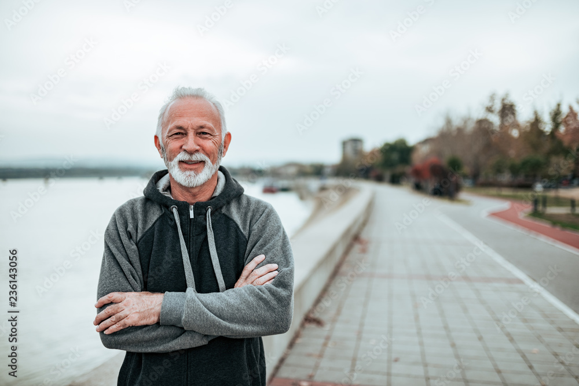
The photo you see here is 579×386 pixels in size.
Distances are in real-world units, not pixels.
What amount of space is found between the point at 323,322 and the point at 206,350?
3414mm

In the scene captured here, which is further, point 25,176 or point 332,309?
point 332,309

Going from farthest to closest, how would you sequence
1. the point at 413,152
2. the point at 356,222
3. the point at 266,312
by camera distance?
the point at 413,152 → the point at 356,222 → the point at 266,312

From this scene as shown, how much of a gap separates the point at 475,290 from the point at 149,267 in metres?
5.86

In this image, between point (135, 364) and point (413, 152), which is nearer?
point (135, 364)

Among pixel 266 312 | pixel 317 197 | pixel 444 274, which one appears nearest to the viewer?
pixel 266 312

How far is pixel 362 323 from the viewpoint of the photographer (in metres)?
4.83

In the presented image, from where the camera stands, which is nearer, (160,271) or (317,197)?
(160,271)

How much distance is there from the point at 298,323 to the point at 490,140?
15918 mm

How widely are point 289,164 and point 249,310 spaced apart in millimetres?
57789

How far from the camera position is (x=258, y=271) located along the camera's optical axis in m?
1.67

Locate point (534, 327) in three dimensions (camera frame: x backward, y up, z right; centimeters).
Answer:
(-454, -161, 292)

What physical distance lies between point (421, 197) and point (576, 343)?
96.8 feet

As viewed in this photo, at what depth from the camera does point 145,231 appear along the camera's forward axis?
1.66 meters

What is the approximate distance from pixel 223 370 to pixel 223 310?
32 cm

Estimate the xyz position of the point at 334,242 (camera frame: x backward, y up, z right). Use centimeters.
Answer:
(-730, -96, 86)

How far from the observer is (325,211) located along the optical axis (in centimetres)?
2959

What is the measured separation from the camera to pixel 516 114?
8008 millimetres

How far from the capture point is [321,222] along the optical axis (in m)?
10.9

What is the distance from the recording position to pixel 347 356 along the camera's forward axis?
154 inches

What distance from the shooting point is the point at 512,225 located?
517 inches

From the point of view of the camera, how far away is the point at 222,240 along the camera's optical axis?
1693mm

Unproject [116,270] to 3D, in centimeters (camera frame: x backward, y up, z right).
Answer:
(-159, -32, -72)
